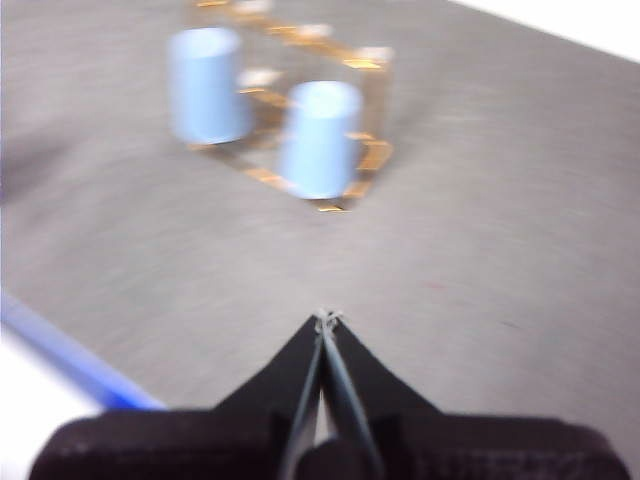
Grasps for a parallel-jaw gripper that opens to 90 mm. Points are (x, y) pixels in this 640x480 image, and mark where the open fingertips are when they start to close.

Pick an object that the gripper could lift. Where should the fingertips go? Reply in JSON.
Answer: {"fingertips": [[177, 53], [245, 81]]}

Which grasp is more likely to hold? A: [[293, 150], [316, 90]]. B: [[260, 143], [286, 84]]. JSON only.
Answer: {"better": "A", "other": "misses"}

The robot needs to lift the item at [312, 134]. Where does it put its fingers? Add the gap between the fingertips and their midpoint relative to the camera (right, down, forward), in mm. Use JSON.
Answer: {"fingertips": [[280, 127], [365, 130]], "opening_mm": 87, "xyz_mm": [-5, -112, 458]}

